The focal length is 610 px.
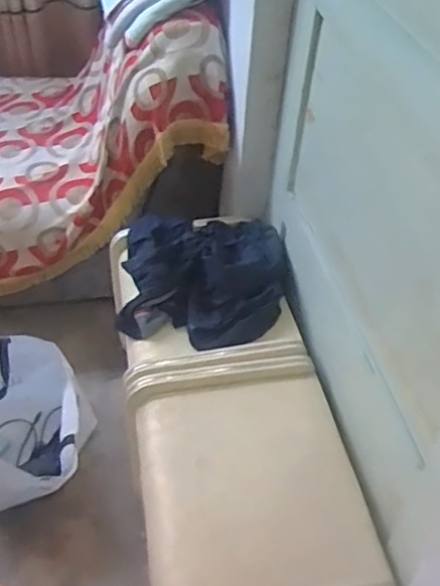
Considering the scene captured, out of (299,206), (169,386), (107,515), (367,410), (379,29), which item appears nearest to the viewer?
(379,29)

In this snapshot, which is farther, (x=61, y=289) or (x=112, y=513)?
(x=61, y=289)

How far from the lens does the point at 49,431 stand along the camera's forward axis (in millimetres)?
1671

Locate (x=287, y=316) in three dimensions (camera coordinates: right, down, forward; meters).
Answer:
(0.147, 0.049, 1.363)

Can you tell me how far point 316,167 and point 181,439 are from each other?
612 mm

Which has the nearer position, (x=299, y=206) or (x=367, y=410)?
(x=367, y=410)

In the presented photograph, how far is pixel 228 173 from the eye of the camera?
1637mm

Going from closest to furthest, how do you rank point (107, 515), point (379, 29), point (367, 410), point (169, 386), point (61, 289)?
point (379, 29), point (367, 410), point (169, 386), point (107, 515), point (61, 289)

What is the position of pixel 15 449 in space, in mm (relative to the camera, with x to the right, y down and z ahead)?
(-523, 395, 1603)

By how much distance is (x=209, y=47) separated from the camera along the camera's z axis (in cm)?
144.4

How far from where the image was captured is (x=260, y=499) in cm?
107.5

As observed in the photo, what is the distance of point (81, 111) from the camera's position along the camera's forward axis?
1.913 metres

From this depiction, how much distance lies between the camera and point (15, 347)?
1.518m

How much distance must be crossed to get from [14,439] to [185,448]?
2.193ft

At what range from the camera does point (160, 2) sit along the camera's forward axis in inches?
58.20

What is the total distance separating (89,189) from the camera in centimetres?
164.5

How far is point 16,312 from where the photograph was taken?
6.096 ft

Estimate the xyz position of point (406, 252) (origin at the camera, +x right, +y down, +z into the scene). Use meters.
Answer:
(0.302, -0.068, 1.004)

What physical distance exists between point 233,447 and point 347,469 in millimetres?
203

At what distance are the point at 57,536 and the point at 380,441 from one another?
0.852 m

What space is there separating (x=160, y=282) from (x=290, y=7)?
0.671 metres

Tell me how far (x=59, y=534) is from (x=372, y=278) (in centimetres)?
96.7
